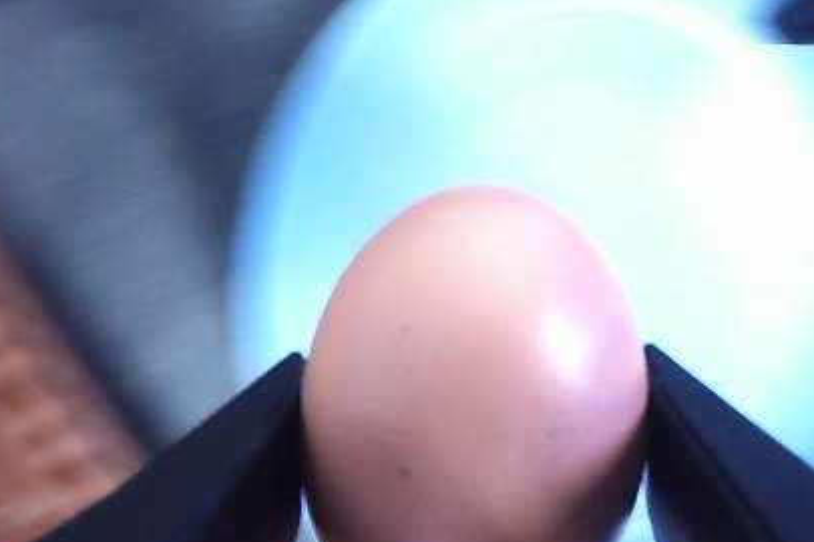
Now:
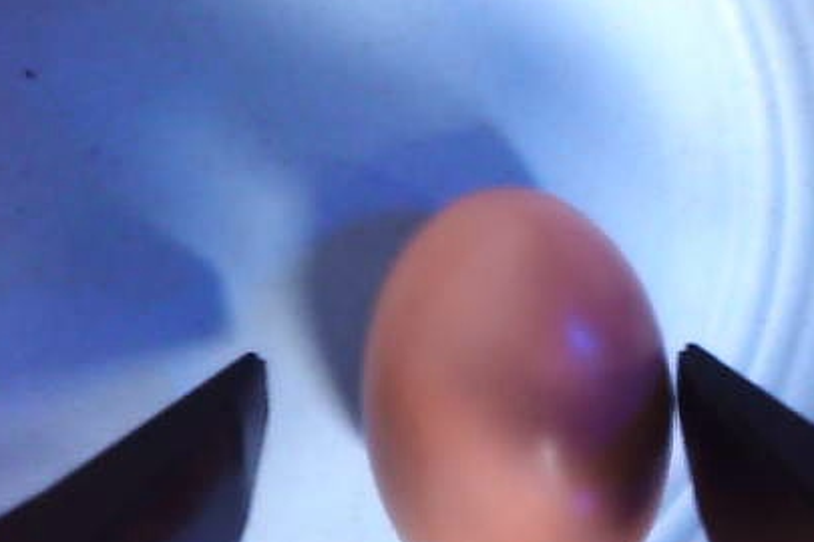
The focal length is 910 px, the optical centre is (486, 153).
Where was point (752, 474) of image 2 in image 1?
on the gripper
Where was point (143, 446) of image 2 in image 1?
on the gripper
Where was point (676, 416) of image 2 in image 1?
on the gripper
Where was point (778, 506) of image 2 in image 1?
on the gripper
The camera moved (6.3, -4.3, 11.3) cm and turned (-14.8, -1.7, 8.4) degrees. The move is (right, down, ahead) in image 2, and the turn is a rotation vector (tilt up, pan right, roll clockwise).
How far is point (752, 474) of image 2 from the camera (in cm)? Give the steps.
Match in image 1: it moves with the camera, so can't triangulate
Depth ≈ 9.8 cm
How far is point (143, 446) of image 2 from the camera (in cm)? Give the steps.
Match in image 1: it moves with the camera, so can't triangulate
Depth ≈ 9.6 cm
